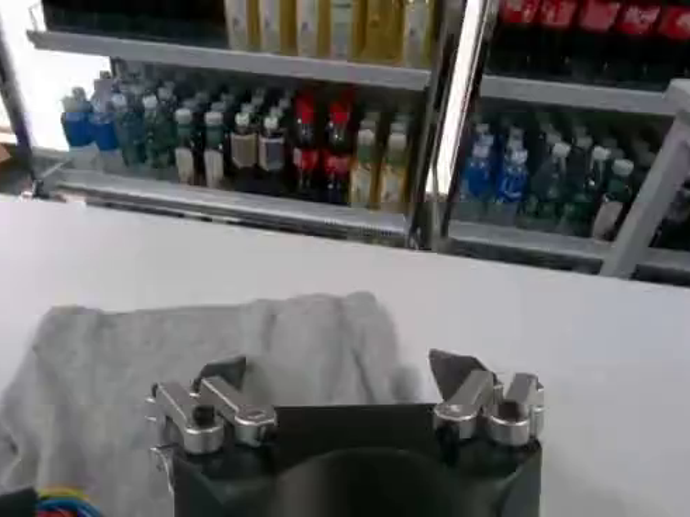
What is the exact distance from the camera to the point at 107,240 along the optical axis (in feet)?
0.97

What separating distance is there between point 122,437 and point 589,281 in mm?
281

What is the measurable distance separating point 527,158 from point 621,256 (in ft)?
0.99

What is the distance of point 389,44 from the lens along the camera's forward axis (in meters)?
0.94

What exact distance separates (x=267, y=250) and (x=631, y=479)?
0.22 meters

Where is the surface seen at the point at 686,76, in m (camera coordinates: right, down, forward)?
(0.656, -0.350, 0.914)

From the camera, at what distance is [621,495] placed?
188mm

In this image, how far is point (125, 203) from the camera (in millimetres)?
1164

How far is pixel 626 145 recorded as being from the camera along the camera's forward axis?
1.08 m

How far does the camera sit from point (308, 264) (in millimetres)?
292

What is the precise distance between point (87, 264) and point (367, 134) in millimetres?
850

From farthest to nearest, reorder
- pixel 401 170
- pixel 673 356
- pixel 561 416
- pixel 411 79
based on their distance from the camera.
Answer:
pixel 401 170, pixel 411 79, pixel 673 356, pixel 561 416

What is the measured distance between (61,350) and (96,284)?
0.167 ft

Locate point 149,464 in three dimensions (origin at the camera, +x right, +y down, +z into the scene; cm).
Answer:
(-7.8, 8.1, 17.9)

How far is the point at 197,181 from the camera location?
116.6 centimetres

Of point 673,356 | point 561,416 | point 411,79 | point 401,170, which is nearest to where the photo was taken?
point 561,416

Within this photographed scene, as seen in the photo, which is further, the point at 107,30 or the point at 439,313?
the point at 107,30

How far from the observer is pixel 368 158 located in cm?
106.5

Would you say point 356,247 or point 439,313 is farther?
point 356,247

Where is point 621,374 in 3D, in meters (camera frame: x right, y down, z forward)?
(0.141, 0.059, 0.240)

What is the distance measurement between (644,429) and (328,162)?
93.1cm

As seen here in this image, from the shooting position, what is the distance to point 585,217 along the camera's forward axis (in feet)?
3.53
